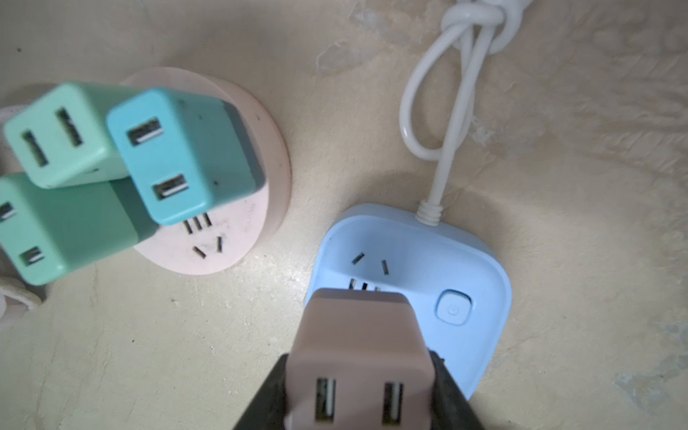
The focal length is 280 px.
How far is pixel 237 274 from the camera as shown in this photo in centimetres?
19.3

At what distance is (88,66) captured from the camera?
17.8 centimetres

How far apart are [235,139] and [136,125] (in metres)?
0.04

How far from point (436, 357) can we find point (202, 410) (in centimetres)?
22.2

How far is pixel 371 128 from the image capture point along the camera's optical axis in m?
0.15

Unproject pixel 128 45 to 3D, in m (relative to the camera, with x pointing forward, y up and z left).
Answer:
(0.170, 0.092, 0.124)

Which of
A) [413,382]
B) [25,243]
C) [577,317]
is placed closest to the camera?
[413,382]

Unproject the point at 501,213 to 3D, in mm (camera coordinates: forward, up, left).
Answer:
(150, 1, -86)

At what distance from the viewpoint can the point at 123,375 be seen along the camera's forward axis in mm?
238

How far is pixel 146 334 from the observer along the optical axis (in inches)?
8.74

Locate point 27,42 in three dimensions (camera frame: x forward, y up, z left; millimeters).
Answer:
(182, 99, 192)

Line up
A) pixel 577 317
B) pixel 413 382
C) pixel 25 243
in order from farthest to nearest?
1. pixel 577 317
2. pixel 25 243
3. pixel 413 382

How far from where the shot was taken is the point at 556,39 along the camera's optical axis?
0.418ft

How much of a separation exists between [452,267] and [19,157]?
176mm

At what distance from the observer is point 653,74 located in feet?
0.40

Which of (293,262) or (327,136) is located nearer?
(327,136)

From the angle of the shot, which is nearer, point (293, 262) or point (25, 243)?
point (25, 243)

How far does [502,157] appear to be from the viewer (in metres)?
0.14

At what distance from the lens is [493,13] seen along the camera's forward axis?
11.6cm

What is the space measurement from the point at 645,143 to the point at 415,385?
15.7 cm

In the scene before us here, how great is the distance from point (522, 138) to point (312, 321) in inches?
5.14

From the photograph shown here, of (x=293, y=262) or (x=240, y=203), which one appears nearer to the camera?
(x=240, y=203)

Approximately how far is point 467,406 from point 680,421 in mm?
200
